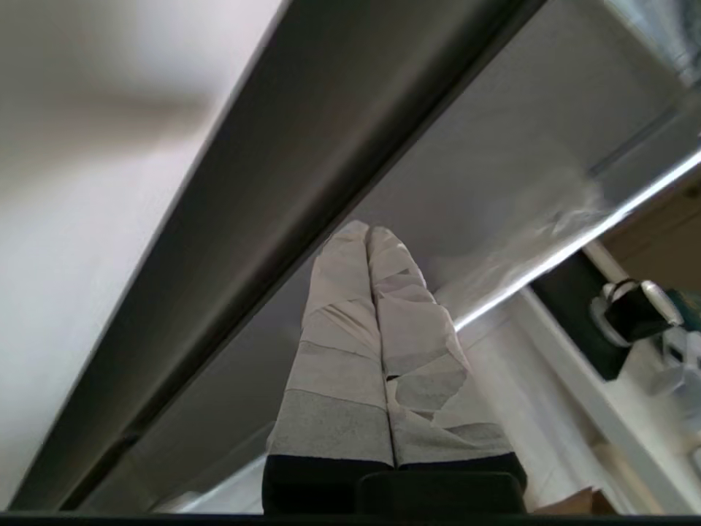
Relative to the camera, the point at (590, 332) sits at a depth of 81 centimetres.
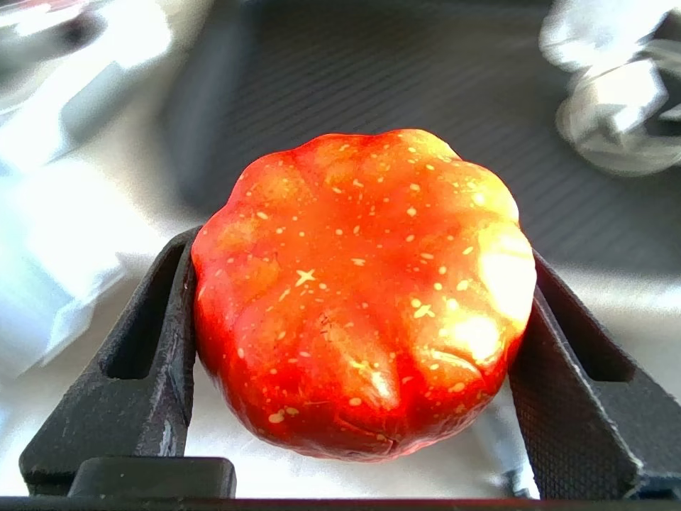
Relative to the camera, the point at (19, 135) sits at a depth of 33 centimetres.
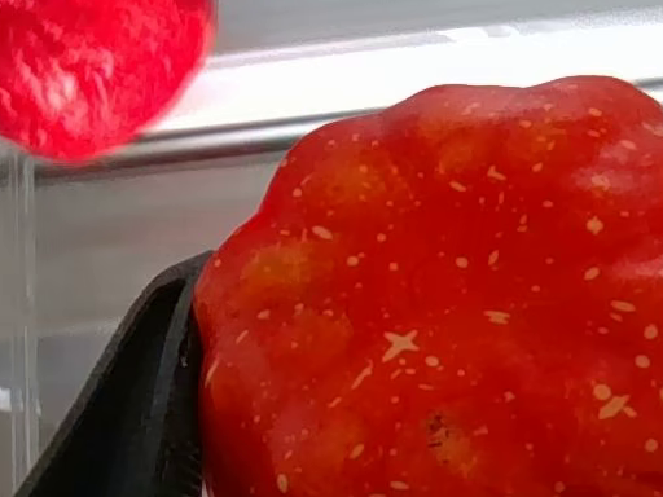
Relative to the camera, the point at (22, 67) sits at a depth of 21 centimetres.
